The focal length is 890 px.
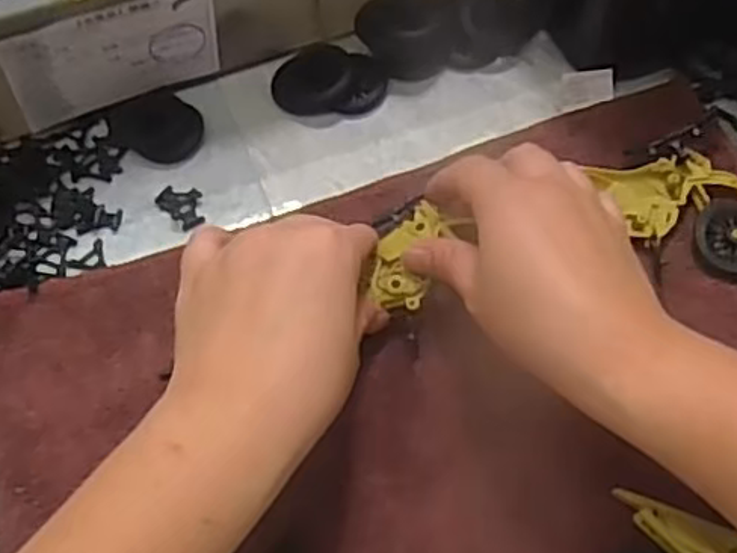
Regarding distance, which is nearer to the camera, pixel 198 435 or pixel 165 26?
pixel 198 435

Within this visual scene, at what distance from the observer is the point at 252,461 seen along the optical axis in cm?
29.3

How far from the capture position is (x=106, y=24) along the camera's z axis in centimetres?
42.3

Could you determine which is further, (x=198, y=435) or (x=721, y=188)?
(x=721, y=188)

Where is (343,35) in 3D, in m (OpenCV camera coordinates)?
(-0.014, -0.132, 0.483)

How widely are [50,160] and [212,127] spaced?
0.285 ft

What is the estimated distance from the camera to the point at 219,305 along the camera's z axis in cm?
32.7

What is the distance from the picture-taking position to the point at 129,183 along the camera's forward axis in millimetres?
465

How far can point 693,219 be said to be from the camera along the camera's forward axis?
1.414 ft

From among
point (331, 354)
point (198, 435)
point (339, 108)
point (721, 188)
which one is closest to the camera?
point (198, 435)

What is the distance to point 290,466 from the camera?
0.996ft

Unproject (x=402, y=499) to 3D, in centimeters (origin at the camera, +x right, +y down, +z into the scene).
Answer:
(1.4, 9.5, 38.1)

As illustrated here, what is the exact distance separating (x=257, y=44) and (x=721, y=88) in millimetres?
253

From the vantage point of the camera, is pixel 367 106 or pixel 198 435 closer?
pixel 198 435

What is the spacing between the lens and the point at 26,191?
456mm

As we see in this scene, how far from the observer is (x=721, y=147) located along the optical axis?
0.454m

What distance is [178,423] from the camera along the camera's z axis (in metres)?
0.293

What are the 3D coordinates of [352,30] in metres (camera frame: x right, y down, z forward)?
(-0.009, -0.134, 0.482)

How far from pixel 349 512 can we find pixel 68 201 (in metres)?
0.217

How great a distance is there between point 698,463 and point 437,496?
11.8cm

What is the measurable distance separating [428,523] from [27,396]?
0.188m

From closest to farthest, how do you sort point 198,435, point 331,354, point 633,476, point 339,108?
point 198,435 < point 331,354 < point 633,476 < point 339,108

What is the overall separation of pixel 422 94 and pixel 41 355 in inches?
9.49
